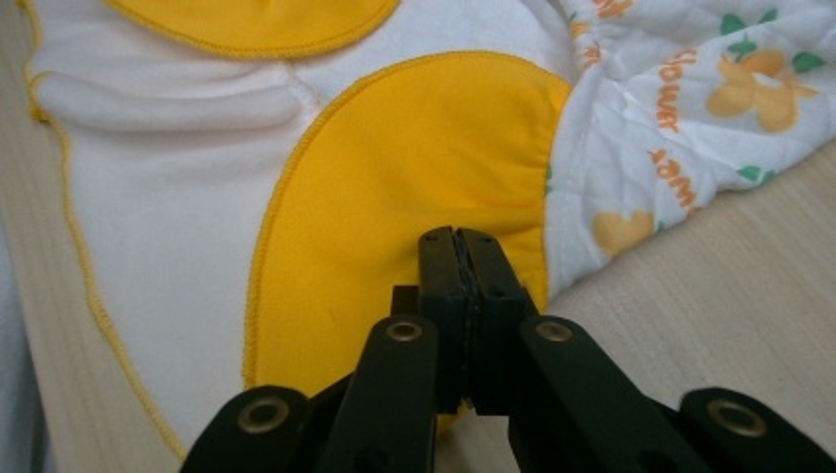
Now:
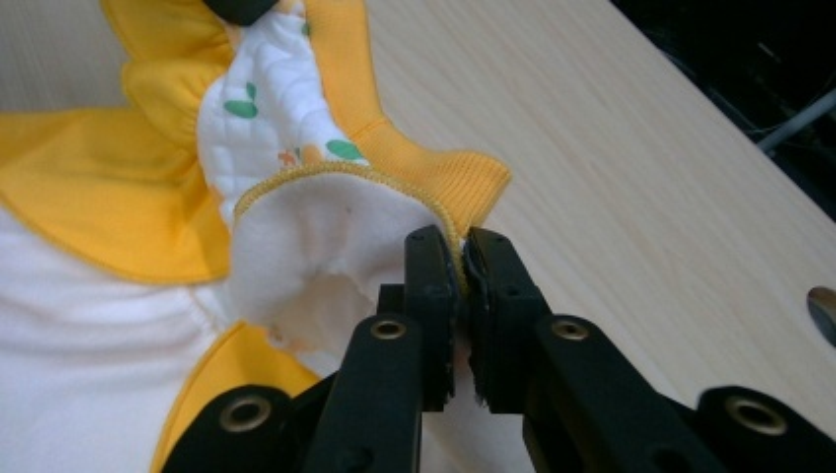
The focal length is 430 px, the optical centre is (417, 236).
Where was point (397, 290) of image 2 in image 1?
on the gripper
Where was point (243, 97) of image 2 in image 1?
out of view
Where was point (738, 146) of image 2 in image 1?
out of view
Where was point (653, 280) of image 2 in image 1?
out of view
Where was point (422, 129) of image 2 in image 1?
out of view
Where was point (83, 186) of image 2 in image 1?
out of view
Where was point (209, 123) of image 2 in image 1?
out of view
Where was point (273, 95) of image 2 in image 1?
out of view
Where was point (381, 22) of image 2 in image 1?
out of view
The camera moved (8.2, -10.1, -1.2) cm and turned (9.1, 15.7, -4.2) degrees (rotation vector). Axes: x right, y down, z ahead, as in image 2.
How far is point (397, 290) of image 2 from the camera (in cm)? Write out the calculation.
Match in image 1: it moves with the camera, so can't triangulate
Depth ≈ 8.6 cm
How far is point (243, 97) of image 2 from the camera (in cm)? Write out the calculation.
Match in image 1: out of view, so can't triangulate
Depth ≈ 14.6 cm
